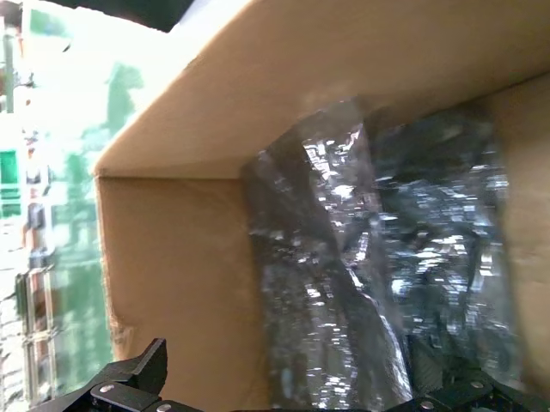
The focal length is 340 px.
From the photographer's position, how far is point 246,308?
0.28 m

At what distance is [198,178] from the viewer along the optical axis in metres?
0.28

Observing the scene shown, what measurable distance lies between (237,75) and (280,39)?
2.5cm

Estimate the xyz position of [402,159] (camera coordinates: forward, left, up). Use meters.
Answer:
(0.212, -0.082, 0.029)

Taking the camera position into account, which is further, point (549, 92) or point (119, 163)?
point (119, 163)

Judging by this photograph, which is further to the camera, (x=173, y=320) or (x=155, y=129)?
(x=173, y=320)

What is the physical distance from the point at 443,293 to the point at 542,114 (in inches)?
4.12

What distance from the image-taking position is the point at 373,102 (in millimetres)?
176

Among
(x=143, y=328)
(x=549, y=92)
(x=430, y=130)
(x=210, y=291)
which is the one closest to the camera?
(x=549, y=92)

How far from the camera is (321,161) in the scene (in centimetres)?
19.1

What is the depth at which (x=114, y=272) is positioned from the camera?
221mm

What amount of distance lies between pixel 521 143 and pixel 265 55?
142 mm

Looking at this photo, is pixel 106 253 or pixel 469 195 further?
pixel 106 253

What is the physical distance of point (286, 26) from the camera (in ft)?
0.35

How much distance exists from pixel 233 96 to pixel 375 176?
0.387 feet

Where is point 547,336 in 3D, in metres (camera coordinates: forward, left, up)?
(0.165, -0.136, -0.065)

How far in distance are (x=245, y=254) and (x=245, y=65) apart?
19.4 centimetres

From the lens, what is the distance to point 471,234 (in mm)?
181

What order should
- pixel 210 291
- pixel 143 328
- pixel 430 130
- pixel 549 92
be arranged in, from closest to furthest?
pixel 549 92, pixel 430 130, pixel 143 328, pixel 210 291

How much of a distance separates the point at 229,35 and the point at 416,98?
0.11 m

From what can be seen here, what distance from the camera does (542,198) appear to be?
16.5 cm

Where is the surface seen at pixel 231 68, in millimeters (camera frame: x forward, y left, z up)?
(127, 16, 52)

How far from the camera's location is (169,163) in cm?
22.8
